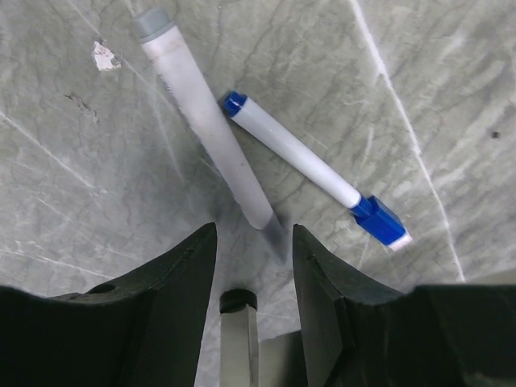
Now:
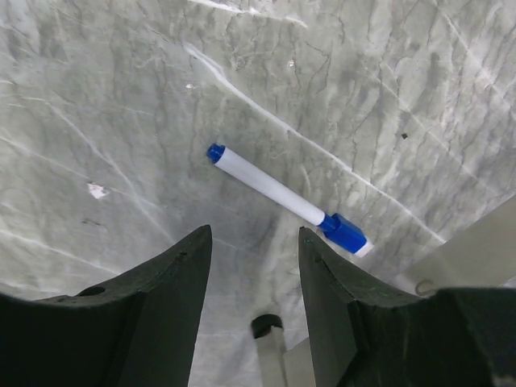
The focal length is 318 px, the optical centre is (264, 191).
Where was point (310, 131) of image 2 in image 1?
[404, 85]
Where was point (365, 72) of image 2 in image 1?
[504, 34]
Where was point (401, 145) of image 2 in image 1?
[485, 145]
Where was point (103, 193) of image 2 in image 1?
[111, 65]
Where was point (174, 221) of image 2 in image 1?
[190, 139]
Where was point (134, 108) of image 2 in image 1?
out of view
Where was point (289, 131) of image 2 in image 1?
[381, 76]
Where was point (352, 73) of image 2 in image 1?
[490, 29]
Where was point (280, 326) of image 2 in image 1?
[254, 306]
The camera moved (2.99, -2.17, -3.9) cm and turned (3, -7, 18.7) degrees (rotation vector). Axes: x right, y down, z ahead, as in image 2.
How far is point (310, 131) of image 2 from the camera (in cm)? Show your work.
Same point in image 1: (404, 85)
Lens distortion: small
With the camera's turn undone = (404, 85) rotated by (-3, 7, -18.7) degrees = (408, 51)
Disparity in x = 408 - 310 = 98 px
Pixels from centre = 408 - 264 = 144 px
Depth = (focal length * move right - pixels from centre * move ahead) / disparity = (318 * 2.99 - 144 * (-3.9)) / 98 = (950.82 - (-561.6)) / 98 = 1512.42 / 98 = 15.4 cm
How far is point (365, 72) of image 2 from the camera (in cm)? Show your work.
Same point in image 1: (504, 34)
Lens distortion: small
With the camera's turn undone = (504, 34) rotated by (-3, 7, -18.7) degrees = (494, -38)
Disparity in x = 494 - 365 = 129 px
Pixels from centre = 494 - 264 = 230 px
Depth = (focal length * move right - pixels from centre * move ahead) / disparity = (318 * 2.99 - 230 * (-3.9)) / 129 = (950.82 - (-897)) / 129 = 1847.82 / 129 = 14.3 cm
